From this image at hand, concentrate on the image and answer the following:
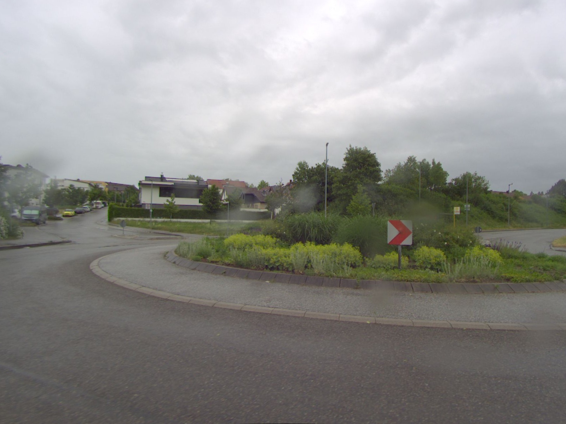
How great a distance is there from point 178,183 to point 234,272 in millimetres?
61442

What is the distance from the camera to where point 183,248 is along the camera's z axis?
9971 millimetres

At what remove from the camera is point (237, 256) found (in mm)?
8646

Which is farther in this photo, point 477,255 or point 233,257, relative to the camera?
point 233,257

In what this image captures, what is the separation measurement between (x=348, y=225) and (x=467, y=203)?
218 feet

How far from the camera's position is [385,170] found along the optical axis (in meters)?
68.0

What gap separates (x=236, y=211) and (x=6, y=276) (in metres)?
49.9

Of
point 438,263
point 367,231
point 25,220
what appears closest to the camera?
point 438,263

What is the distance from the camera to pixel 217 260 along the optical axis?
8300 mm

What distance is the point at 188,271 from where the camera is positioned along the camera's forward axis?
7.60 meters

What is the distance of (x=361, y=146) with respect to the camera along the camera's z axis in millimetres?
47127

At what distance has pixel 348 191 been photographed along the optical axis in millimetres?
44696

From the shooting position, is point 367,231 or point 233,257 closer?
point 233,257

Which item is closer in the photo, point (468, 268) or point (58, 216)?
point (468, 268)

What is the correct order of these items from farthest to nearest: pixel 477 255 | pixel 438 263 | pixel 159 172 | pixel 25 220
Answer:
pixel 159 172, pixel 25 220, pixel 438 263, pixel 477 255

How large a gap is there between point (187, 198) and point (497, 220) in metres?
59.3

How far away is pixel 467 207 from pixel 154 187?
192 feet

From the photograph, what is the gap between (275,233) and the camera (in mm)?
11853

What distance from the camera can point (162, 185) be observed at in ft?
214

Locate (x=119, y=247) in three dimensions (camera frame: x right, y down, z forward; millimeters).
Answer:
(-6008, 1270, 12834)

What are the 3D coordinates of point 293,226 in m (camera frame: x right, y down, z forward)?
(0.36, 0.47, 12.03)

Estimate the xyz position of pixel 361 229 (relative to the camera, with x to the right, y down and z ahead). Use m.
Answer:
(2.20, 0.47, 9.80)

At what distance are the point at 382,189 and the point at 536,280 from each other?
4355 cm
